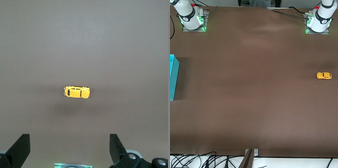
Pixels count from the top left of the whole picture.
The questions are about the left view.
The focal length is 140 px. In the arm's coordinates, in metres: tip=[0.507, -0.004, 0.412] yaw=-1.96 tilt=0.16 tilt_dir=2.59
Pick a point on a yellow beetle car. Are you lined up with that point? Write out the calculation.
Yellow beetle car: pixel (76, 92)
Where the gripper would land: (78, 75)
Error right in the image ≈ -0.009 m
Error up in the image ≈ -0.061 m
Image right, in the arm's axes = (cos(yaw), sin(yaw)) = (cos(-1.96), sin(-1.96)) = (-0.379, -0.925)
Image up, in the arm's axes = (-sin(yaw), cos(yaw)) = (0.925, -0.379)
Move = error right × image right + error up × image up = -0.009 × (-0.379, -0.925) + (-0.061) × (0.925, -0.379) = (-0.053, 0.031) m
Target = tip + move = (0.507, -0.004) + (-0.053, 0.031) = (0.454, 0.027) m
Length of the move = √((-0.053)² + 0.031²) = 0.061 m
Lined up (within 0.02 m)? 0.061 ≥ 0.02, so no
